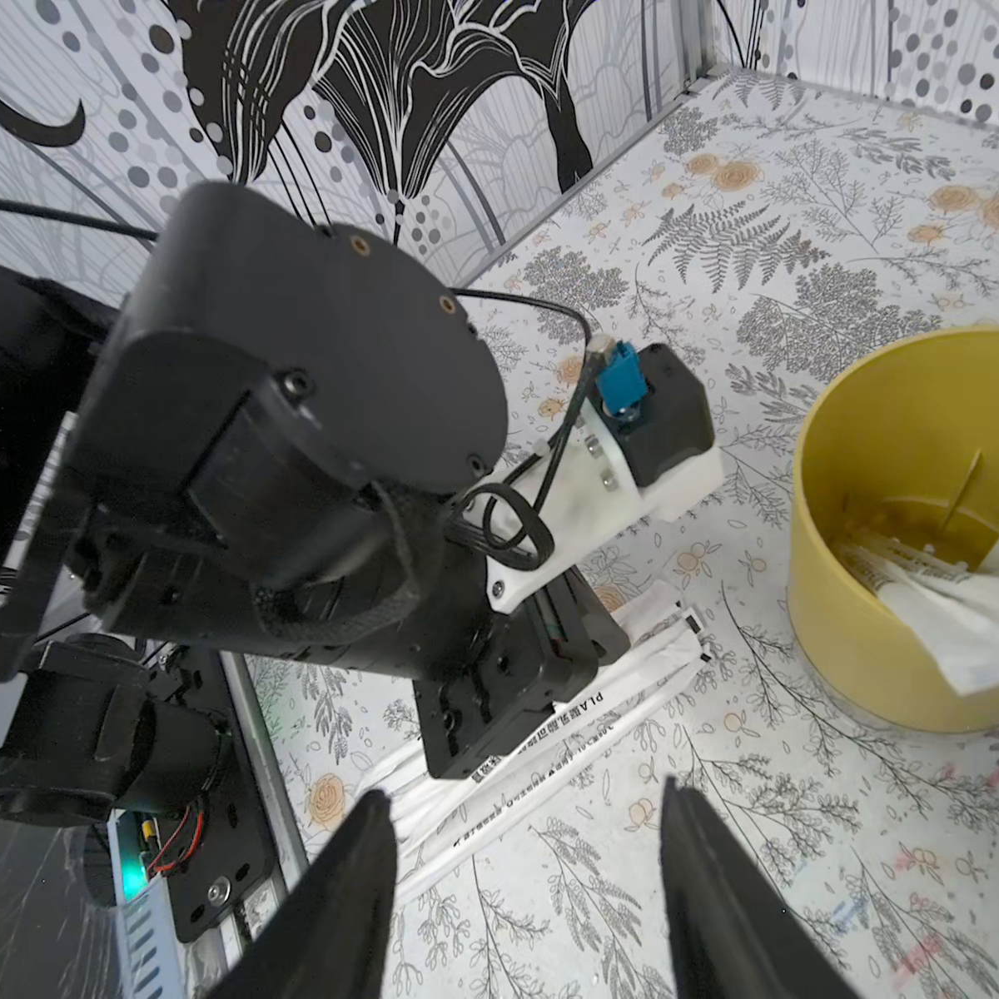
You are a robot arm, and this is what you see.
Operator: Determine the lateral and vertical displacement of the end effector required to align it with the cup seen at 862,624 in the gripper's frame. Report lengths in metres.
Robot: 0.110 metres right; 0.030 metres down.
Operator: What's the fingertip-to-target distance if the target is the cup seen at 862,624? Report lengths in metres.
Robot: 0.144 metres.
